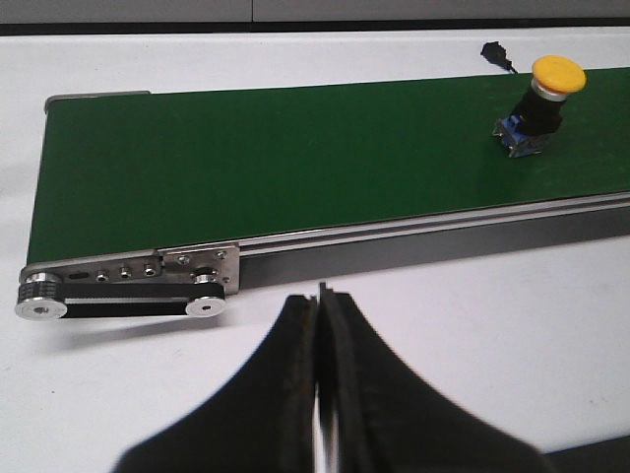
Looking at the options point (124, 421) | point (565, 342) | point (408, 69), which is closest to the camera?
point (124, 421)

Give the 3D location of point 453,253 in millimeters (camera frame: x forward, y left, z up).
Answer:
(419, -119, -34)

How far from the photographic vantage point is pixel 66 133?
0.361 m

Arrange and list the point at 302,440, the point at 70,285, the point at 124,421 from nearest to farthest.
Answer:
1. the point at 302,440
2. the point at 70,285
3. the point at 124,421

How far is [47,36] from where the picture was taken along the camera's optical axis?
1.742 ft

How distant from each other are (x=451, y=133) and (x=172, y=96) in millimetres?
233

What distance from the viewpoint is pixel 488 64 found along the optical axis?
23.24 inches

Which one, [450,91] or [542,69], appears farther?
[450,91]

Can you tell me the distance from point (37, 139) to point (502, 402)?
0.447 meters

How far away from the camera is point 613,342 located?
0.384 metres

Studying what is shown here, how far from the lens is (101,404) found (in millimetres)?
317

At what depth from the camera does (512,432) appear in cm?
33.7

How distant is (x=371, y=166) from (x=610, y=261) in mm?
238

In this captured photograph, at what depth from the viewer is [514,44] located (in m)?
0.621

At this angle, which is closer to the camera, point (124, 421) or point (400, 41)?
point (124, 421)

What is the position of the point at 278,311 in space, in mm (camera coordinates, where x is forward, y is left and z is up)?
(373, 29, -75)

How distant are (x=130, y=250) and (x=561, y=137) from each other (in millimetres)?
355

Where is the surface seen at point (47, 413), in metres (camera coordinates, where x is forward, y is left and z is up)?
(0.310, 0.171, -0.127)

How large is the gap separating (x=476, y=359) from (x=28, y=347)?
32.0cm

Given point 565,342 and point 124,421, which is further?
point 565,342

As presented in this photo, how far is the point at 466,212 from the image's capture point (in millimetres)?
359

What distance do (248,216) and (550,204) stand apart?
0.758 ft

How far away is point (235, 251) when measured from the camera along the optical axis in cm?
32.7
